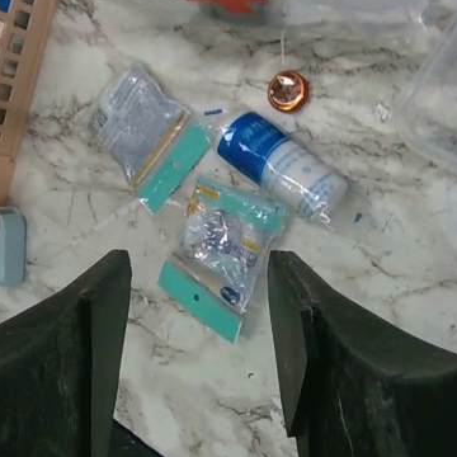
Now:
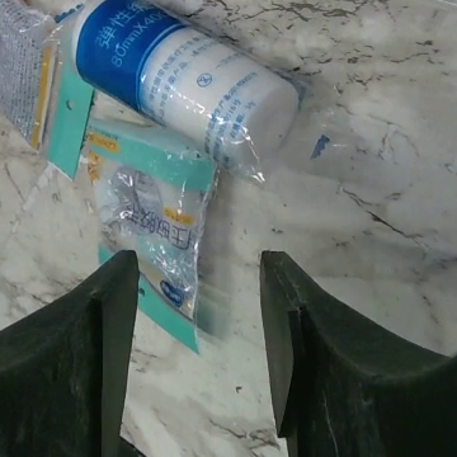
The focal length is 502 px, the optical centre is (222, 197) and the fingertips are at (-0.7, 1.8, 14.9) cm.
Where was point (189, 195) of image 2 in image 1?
[262, 233]
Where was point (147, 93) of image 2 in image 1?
[269, 169]
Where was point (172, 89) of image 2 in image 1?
[287, 170]
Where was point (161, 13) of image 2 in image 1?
[276, 128]
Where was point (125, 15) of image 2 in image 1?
[259, 125]
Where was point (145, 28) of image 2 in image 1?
[271, 134]
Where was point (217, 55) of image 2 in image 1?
[311, 159]
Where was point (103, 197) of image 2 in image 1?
[195, 226]
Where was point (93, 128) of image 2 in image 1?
[200, 182]
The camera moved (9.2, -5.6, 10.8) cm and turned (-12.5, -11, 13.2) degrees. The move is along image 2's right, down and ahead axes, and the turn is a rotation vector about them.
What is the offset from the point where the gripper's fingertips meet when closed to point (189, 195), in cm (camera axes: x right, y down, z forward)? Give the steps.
Same point in image 1: (262, 233)
Lens distortion: small
Without the rotation = (262, 233) rotated by (12.5, 11, -13.2) degrees = (357, 101)
Disparity in x = 357 − 189 = 168 px
Pixels from centre = 357 − 222 = 135 px
Depth = (focal length × move right − pixels from centre × move ahead) / disparity = (502 × 9.2 − 135 × 10.8) / 168 = (4618.4 − 1458) / 168 = 3160.4 / 168 = 18.8 cm
Right of the camera = (x − centre x) × depth / focal length = (189 − 222) × 18.8 / 502 = -1.2 cm
Down from the camera = (y − centre y) × depth / focal length = (195 − 197) × 18.8 / 502 = -0.1 cm
From the fingertips = (right, down, depth) − fingertips = (-1.2, -0.1, 18.8) − (-0.7, 1.8, 14.9) = (-0.5, -1.9, 3.9) cm
Would the fingertips close on that exact spot? no
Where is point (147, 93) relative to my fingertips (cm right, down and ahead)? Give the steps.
Same point in image 1: (269, 169)
Lens distortion: small
Without the rotation = (269, 169) rotated by (12.5, 11, -13.2) degrees = (351, 31)
Disparity in x = 351 − 147 = 204 px
Pixels from centre = 351 − 222 = 129 px
Depth = (focal length × move right − pixels from centre × move ahead) / disparity = (502 × 9.2 − 129 × 10.8) / 204 = (4618.4 − 1393.2) / 204 = 3225.2 / 204 = 15.8 cm
Right of the camera = (x − centre x) × depth / focal length = (147 − 222) × 15.8 / 502 = -2.4 cm
Down from the camera = (y − centre y) × depth / focal length = (93 − 197) × 15.8 / 502 = -3.3 cm
From the fingertips = (right, down, depth) − fingertips = (-2.4, -3.3, 15.8) − (-0.7, 1.8, 14.9) = (-1.7, -5.1, 0.9) cm
Would the fingertips close on that exact spot? no
